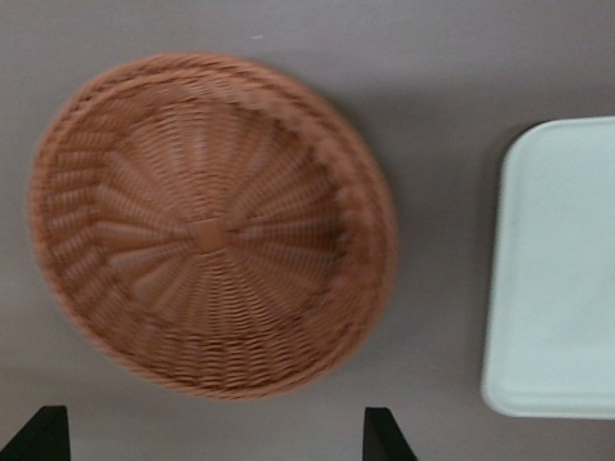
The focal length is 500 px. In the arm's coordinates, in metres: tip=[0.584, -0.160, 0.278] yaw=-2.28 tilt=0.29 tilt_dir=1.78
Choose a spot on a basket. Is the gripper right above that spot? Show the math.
Basket: pixel (215, 231)
Where the gripper would land: (298, 194)
Offset right in the picture ≈ -0.070 m
Offset up in the picture ≈ -0.036 m
Picture right, in the arm's axes = (cos(yaw), sin(yaw)) = (cos(-2.28), sin(-2.28)) = (-0.651, -0.759)
Picture up, in the arm's axes = (-sin(yaw), cos(yaw)) = (0.759, -0.651)
Move = offset right * picture right + offset up * picture up = -0.070 * (-0.651, -0.759) + (-0.036) * (0.759, -0.651) = (0.018, 0.077) m
Target = tip + move = (0.584, -0.160) + (0.018, 0.077) = (0.602, -0.083) m
Length of the move = sqrt(0.018^2 + 0.077^2) = 0.079 m
Lined up (within 0.02 m)? 0.079 >= 0.02, so no
